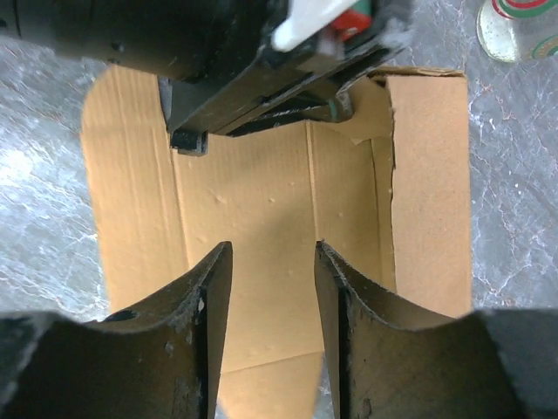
Prompt: Regarding the picture, is the bottle down or up from the cardboard at column 396, row 233?
Response: up

Prompt: If the bottle stays put, which way does the cardboard at column 396, row 233 go to reach it, right or left?
Response: right

Prompt: Benchmarked against the cardboard at column 396, row 233, is the bottle farther or closer from the viewer's standpoint?
Response: farther

